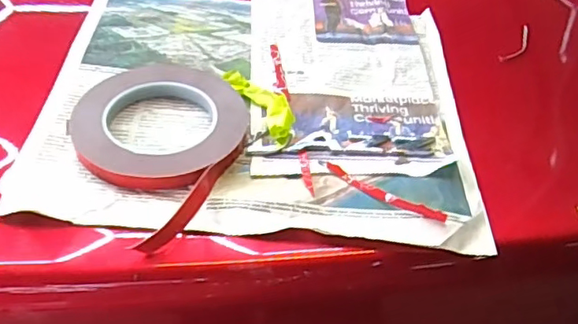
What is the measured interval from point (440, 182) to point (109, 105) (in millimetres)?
245

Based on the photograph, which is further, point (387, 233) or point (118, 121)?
point (118, 121)

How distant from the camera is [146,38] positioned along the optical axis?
505mm

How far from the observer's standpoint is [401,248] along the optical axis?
0.359 metres

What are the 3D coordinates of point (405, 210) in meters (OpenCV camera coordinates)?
(0.077, 0.032, 0.378)

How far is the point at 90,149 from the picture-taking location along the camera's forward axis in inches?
15.37

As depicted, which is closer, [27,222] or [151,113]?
[27,222]

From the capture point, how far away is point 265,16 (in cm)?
53.6

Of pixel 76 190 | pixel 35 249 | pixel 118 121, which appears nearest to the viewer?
pixel 35 249

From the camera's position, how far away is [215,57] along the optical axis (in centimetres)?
49.7

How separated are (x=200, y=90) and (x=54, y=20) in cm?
17.0

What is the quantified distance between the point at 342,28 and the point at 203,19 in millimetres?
129

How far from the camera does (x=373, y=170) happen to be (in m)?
0.408

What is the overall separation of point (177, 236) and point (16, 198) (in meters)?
0.106

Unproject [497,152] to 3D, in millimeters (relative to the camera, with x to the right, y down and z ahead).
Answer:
(661, -31, 1817)

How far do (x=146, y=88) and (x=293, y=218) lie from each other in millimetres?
157

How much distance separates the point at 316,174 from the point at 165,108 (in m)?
0.134

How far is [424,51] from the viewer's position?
1.712 feet

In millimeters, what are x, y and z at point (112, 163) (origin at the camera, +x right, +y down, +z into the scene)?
(-119, 1, 384)

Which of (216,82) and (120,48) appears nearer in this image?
(216,82)

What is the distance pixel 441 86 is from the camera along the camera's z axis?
19.26 inches

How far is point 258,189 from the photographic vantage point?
0.386 meters

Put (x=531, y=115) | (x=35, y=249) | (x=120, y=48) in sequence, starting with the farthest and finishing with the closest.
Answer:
(x=531, y=115) > (x=120, y=48) > (x=35, y=249)
